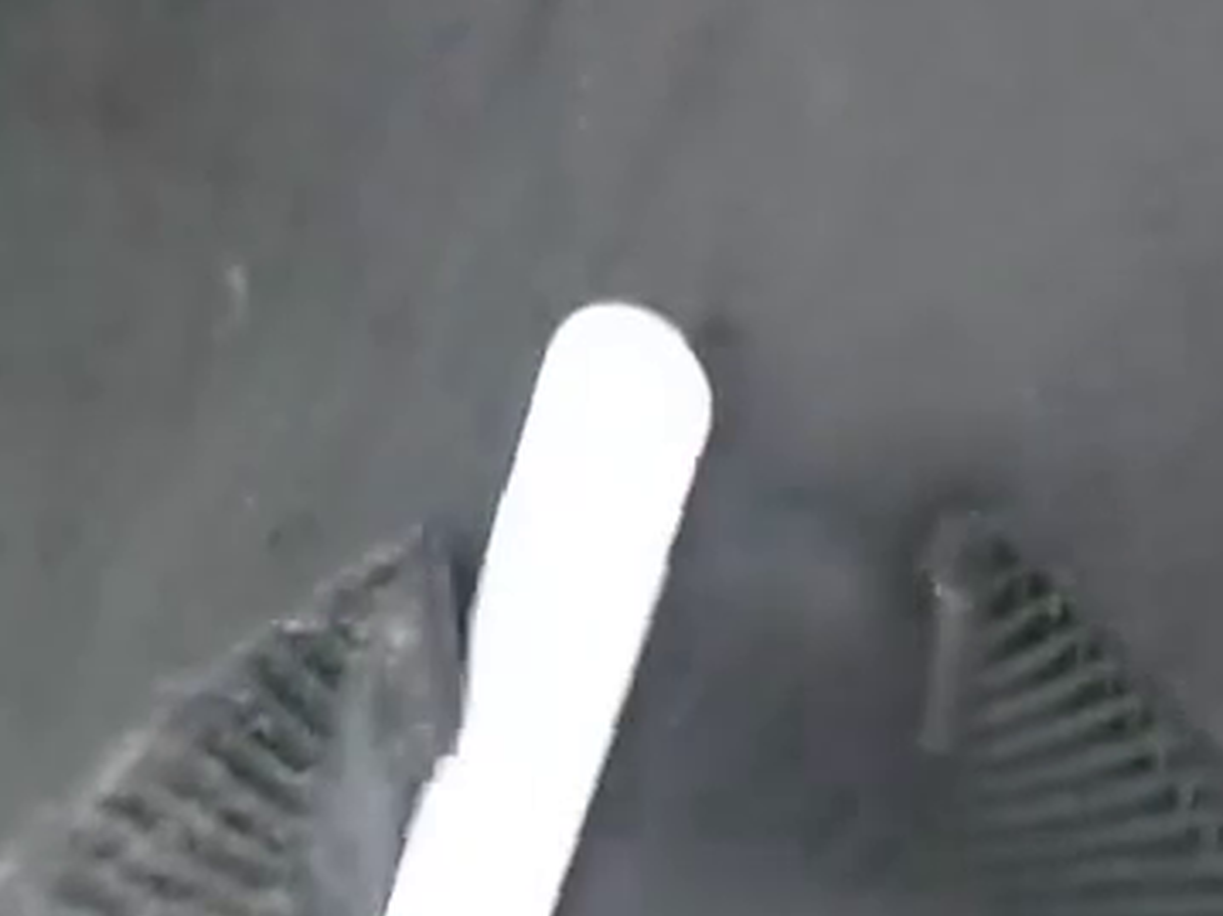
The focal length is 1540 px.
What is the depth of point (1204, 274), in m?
0.121
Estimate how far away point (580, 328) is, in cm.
12.2
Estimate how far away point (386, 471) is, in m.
0.126
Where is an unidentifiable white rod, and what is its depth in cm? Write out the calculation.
Location: (570, 611)
Edges: (450, 755), (592, 794)
Size in the image = √((592 − 450)² + (794 − 755)²) = 147 px
True size ≈ 1.2 cm
Distance = focal length × true size / size in the image = 1540 × 1.2 / 147 = 12.6 cm
